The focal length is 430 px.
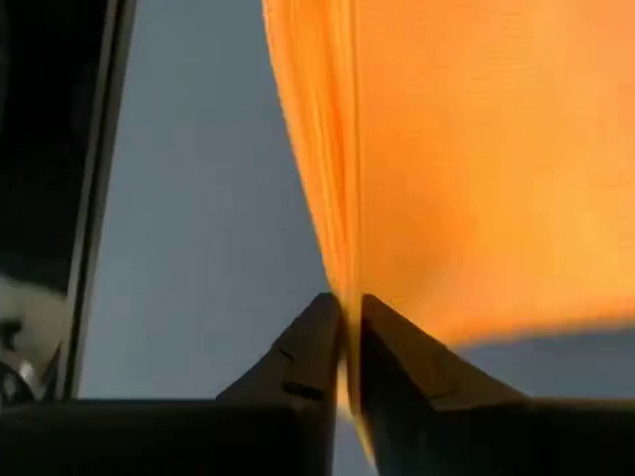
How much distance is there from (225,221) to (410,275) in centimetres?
8.8

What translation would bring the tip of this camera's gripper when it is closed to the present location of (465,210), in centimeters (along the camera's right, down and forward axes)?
(4.4, -2.8, 3.8)

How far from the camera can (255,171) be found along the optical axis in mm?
187

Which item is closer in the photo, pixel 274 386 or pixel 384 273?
pixel 274 386

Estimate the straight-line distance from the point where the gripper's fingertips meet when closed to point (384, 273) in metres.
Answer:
0.045

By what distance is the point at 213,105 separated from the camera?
0.194 metres

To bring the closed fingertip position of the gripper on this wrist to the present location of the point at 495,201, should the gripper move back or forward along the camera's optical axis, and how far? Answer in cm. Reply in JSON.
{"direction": "forward", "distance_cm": 3.6}

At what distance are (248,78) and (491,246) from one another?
0.122m

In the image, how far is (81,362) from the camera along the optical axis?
0.746ft

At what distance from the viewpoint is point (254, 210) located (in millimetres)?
188

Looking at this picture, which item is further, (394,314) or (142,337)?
(142,337)

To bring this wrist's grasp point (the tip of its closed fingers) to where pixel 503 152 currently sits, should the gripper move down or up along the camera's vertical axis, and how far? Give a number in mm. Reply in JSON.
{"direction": "up", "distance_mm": 47}

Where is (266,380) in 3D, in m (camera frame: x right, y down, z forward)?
(-0.007, 0.021, 0.062)

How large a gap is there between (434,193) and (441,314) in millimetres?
41

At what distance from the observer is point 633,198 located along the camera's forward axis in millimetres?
138

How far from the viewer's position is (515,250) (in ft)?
0.476

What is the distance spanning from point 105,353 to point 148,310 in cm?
3.9

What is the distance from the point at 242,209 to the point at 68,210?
110 mm

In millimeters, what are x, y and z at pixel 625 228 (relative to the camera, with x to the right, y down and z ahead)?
(98, -3, 139)

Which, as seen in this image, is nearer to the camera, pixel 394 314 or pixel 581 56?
pixel 394 314

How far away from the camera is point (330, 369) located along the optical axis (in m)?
0.068

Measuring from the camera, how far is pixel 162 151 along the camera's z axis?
0.674 feet

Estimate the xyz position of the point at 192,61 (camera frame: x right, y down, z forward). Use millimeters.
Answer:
(-58, -82, 197)

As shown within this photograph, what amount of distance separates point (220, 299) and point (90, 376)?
0.311 feet

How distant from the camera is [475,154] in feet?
0.476

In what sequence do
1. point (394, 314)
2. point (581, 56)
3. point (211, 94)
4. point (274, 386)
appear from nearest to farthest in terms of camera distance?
point (274, 386), point (394, 314), point (581, 56), point (211, 94)

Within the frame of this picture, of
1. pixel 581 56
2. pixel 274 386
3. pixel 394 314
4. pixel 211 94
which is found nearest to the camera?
pixel 274 386
